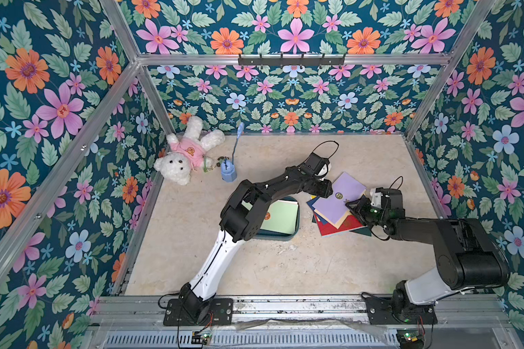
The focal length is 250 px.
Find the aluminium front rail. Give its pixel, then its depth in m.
(331, 318), 0.745 m
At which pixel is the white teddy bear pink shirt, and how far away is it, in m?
(183, 155), 1.019 m
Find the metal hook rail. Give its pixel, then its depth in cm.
(301, 61), 93.9 cm
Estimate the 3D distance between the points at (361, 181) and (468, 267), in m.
0.600
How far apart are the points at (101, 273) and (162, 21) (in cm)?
85.8
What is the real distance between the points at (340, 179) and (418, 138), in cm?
48.1
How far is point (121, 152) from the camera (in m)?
0.904
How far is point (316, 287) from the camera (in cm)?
80.3
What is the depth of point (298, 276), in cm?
82.1
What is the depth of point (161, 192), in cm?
103.1
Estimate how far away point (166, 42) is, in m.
0.908
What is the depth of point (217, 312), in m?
0.750
